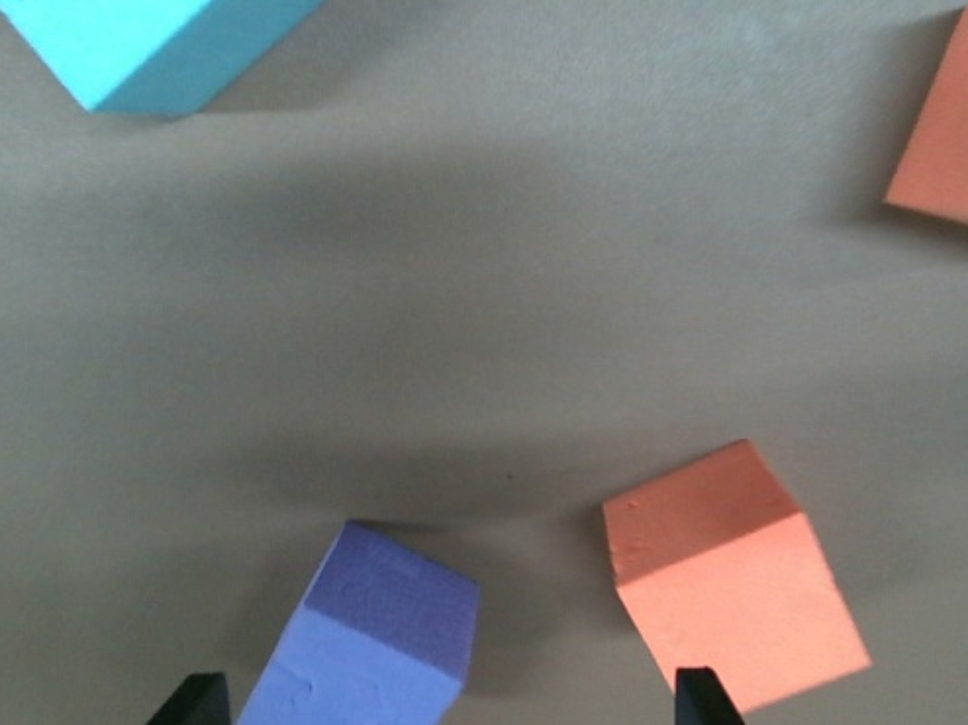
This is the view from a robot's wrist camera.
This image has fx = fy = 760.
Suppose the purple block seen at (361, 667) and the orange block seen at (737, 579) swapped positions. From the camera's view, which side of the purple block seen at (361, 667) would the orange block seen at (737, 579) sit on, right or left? left
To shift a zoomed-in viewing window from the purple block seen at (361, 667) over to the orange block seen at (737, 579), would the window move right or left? right
